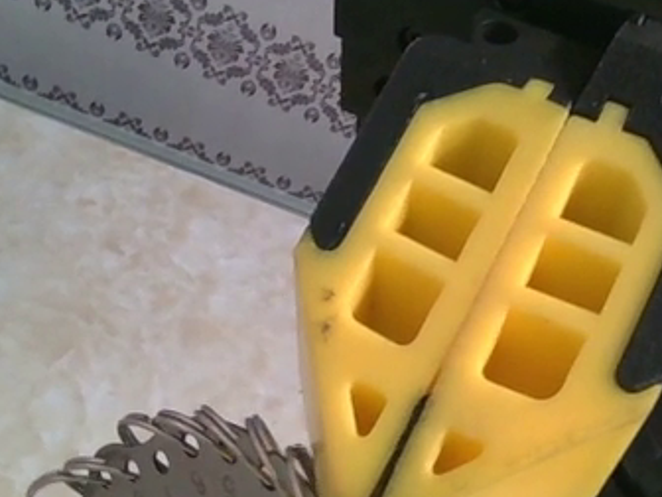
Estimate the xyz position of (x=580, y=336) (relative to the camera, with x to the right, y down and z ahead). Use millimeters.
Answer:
(31, 11, 94)

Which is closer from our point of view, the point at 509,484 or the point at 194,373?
the point at 509,484

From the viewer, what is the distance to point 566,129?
0.106 metres

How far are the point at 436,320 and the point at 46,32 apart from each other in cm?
67.9

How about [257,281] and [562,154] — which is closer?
[562,154]

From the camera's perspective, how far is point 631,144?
10.3 cm

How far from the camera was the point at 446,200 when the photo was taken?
0.105 m

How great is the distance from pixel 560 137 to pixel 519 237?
16 millimetres

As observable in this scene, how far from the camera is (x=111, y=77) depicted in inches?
28.15

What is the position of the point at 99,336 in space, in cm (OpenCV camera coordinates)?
(-14.3, 5.5, 49.8)

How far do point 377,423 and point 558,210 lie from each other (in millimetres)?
37

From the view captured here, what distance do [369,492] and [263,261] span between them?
520 millimetres

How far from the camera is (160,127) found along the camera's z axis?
2.425ft

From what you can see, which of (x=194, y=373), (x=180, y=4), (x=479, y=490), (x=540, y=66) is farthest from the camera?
(x=180, y=4)

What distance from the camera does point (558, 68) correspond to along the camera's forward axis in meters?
0.114

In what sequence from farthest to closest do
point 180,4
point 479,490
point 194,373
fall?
point 180,4
point 194,373
point 479,490

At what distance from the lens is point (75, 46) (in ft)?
2.301

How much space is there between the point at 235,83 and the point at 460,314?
63.1 centimetres

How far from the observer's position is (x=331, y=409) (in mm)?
96

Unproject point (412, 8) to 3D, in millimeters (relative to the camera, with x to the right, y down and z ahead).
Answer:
(14, -41, 134)

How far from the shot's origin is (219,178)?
2.293 ft

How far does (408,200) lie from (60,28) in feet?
2.157

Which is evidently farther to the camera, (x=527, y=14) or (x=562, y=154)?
(x=527, y=14)
